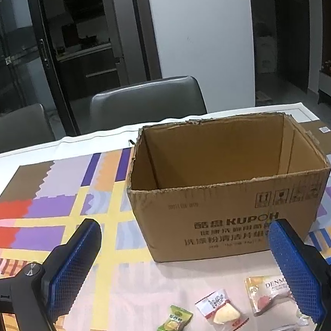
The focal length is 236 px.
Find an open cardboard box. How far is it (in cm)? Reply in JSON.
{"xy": [226, 188], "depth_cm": 23.9}
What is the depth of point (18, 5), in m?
1.066
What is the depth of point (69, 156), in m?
0.638
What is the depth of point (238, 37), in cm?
129.3
